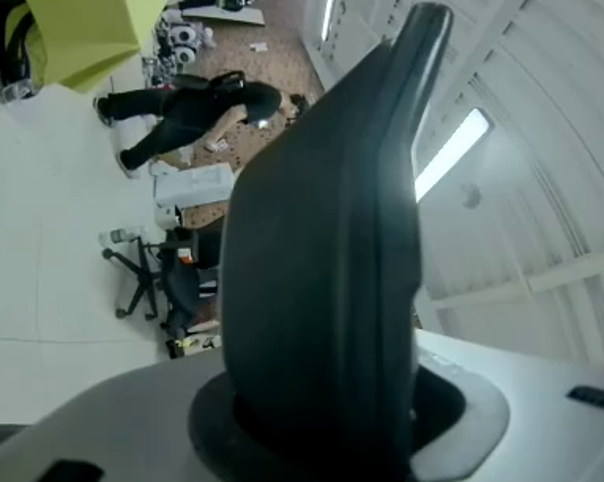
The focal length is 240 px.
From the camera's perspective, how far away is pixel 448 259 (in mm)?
2406

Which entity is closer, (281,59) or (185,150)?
(185,150)

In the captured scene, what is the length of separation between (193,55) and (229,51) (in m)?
0.755

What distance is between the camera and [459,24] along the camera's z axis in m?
1.262

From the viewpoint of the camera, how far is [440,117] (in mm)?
1890

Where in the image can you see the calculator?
(603, 399)

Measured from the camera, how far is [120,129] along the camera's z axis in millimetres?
1745

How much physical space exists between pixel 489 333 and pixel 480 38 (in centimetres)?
273.0

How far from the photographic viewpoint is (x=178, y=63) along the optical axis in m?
3.279

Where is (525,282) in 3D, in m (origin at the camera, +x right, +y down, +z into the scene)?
(1.651, 0.380, 1.339)

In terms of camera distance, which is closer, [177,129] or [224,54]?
[177,129]

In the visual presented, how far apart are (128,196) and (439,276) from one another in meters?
3.379

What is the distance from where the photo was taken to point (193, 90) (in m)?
1.460

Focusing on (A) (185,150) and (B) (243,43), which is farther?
(B) (243,43)

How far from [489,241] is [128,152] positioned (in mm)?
3245

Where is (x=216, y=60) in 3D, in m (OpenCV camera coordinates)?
(-1.634, -3.137, 3.476)

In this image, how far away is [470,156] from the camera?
1.729 m

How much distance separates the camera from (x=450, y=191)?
6.922 feet
